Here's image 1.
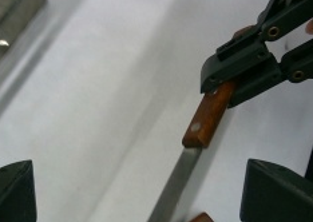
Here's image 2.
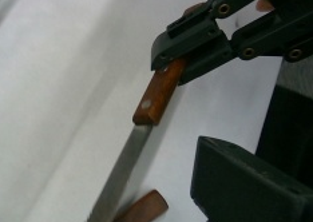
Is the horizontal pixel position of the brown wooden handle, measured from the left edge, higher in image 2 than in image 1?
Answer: no
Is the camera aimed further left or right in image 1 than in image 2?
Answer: left
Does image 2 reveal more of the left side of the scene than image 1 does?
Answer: no
